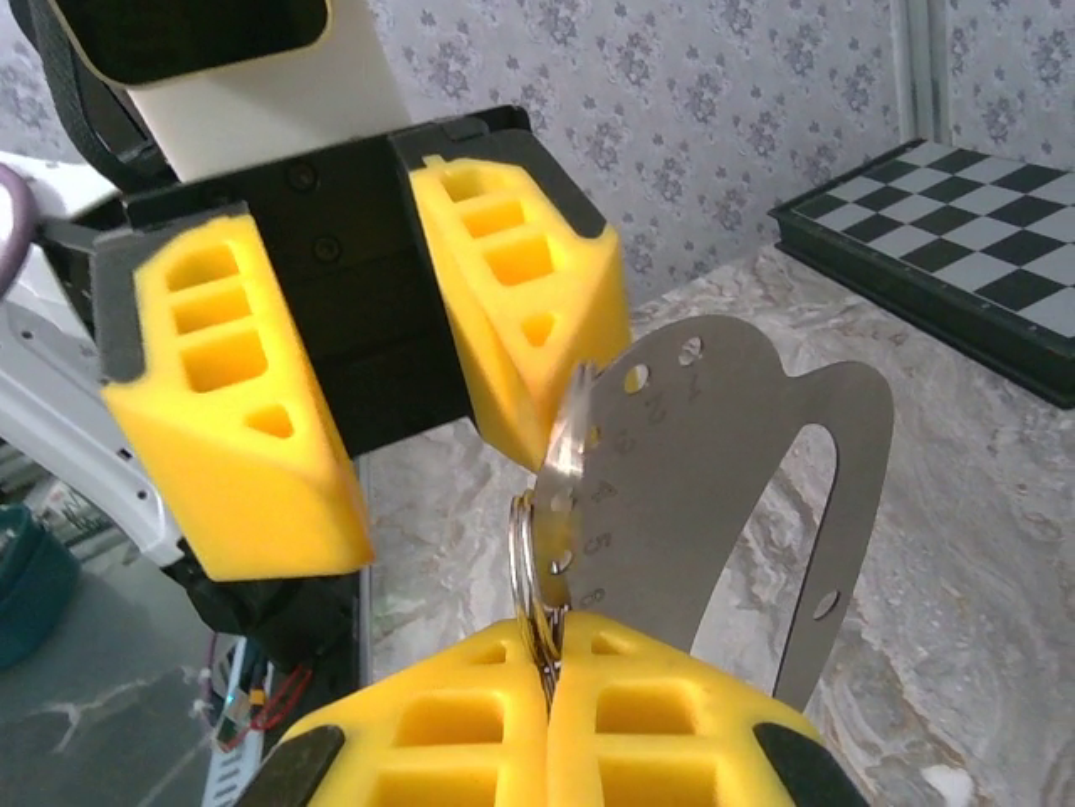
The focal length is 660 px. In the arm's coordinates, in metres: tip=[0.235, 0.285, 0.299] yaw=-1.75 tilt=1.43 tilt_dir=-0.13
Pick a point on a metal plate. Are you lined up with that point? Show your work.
Metal plate: pixel (659, 429)
Spot straight below the gripper: (547, 652)
Error right in the picture ~ 0.024 m
Error up in the picture ~ 0.033 m
Picture right, in the arm's axes = (cos(yaw), sin(yaw)) = (cos(-1.75), sin(-1.75)) = (-0.178, -0.984)
Picture up, in the arm's axes = (-sin(yaw), cos(yaw)) = (0.984, -0.178)
Move = error right * picture right + error up * picture up = 0.024 * (-0.178, -0.984) + 0.033 * (0.984, -0.178) = (0.028, -0.029) m
Goal = tip + move = (0.235, 0.285) + (0.028, -0.029) = (0.263, 0.256) m
Length of the move = sqrt(0.028**2 + (-0.029)**2) = 0.040 m
Lined up (within 0.02 m)? 0.040 >= 0.02, so no
